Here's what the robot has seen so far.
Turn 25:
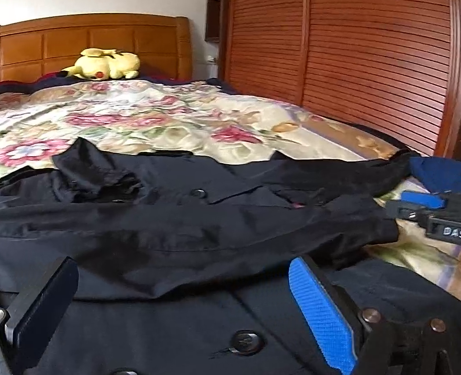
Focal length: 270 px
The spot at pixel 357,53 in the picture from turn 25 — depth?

838 millimeters

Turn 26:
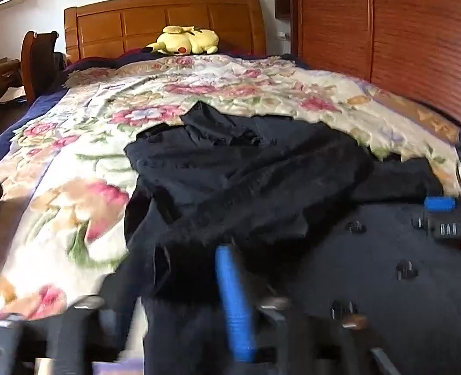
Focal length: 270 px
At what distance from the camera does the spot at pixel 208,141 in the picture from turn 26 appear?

483 millimeters

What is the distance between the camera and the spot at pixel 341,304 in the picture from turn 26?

198 millimeters

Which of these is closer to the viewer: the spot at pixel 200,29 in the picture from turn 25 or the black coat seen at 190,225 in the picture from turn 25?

the black coat seen at 190,225 in the picture from turn 25

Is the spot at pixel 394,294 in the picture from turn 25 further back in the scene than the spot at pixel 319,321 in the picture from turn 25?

yes

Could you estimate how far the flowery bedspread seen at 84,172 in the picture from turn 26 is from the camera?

412 millimeters

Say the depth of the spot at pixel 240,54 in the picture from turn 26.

1606 millimeters

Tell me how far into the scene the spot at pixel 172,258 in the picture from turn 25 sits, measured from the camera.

244 millimeters

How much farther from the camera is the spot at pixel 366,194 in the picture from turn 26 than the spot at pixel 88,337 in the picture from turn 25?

179 millimeters

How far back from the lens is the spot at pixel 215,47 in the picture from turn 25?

1864 millimeters

